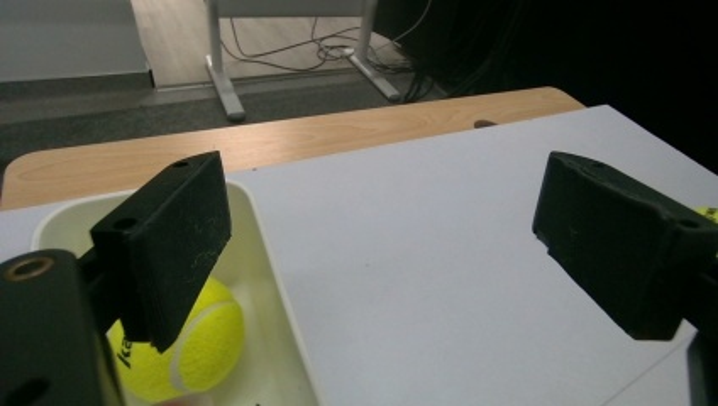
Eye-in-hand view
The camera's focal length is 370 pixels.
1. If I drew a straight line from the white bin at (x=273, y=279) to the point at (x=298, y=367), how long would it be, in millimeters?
roughly 40 mm
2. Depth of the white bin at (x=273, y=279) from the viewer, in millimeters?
roughly 168 mm
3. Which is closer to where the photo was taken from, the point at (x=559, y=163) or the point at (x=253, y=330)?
the point at (x=559, y=163)
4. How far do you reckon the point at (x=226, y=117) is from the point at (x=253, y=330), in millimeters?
roughly 1443 mm
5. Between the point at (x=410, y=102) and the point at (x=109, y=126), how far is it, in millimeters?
roughly 1342 mm
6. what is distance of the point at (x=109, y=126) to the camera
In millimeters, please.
roughly 1364 mm
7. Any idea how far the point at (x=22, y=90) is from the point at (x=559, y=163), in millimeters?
roughly 1886 mm
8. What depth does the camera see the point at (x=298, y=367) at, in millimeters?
roughly 158 mm
